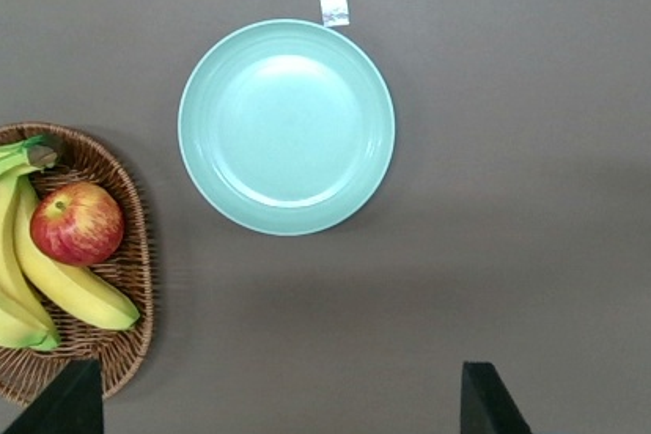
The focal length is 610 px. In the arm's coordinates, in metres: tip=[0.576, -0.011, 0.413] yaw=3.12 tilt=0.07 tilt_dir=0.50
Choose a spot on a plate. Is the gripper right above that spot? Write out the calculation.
Plate: at (288, 112)
Spot straight below the gripper: (337, 156)
Offset right in the picture ~ -0.044 m
Offset up in the picture ~ 0.042 m
Picture right, in the arm's axes = (cos(yaw), sin(yaw)) = (cos(3.12), sin(3.12)) = (-1.000, 0.022)
Picture up, in the arm's axes = (-sin(yaw), cos(yaw)) = (-0.022, -1.000)
Move = offset right * picture right + offset up * picture up = -0.044 * (-1.000, 0.022) + 0.042 * (-0.022, -1.000) = (0.043, -0.043) m
Target = tip + move = (0.576, -0.011) + (0.043, -0.043) = (0.619, -0.054) m
Length of the move = sqrt(0.043**2 + (-0.043)**2) = 0.061 m
Lined up (within 0.02 m)? 0.061 >= 0.02, so no
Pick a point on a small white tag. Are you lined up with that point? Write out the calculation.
Small white tag: at (334, 3)
Spot straight below the gripper: (337, 156)
Offset right in the picture ~ 0.000 m
Offset up in the picture ~ 0.142 m
Picture right, in the arm's axes = (cos(yaw), sin(yaw)) = (cos(3.12), sin(3.12)) = (-1.000, 0.022)
Picture up, in the arm's axes = (-sin(yaw), cos(yaw)) = (-0.022, -1.000)
Move = offset right * picture right + offset up * picture up = 0.000 * (-1.000, 0.022) + 0.142 * (-0.022, -1.000) = (-0.003, -0.142) m
Target = tip + move = (0.576, -0.011) + (-0.003, -0.142) = (0.573, -0.153) m
Length of the move = sqrt((-0.003)**2 + (-0.142)**2) = 0.142 m
Lined up (within 0.02 m)? 0.142 >= 0.02, so no
